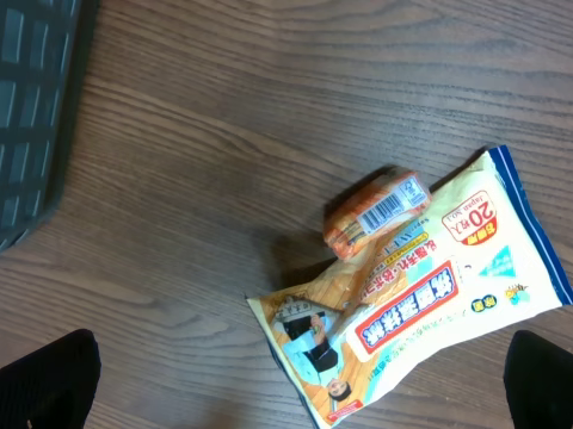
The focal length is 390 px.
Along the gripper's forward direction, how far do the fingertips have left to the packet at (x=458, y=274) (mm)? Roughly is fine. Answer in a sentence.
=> Measured along the approach axis, the fingertips are short of the packet at (x=458, y=274) by 165 millimeters.
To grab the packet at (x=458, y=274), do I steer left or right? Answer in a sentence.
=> For alignment with the packet at (x=458, y=274), the direction of travel is right.
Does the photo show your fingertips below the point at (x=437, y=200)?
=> Yes.
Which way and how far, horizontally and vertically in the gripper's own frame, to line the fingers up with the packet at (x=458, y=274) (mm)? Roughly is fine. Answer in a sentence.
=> Aligning the claw with the packet at (x=458, y=274) in the tool frame takes 120 millimeters to the right and 91 millimeters down.
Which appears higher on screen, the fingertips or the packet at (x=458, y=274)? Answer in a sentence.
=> In the photo, the packet at (x=458, y=274) appears higher than the fingertips.
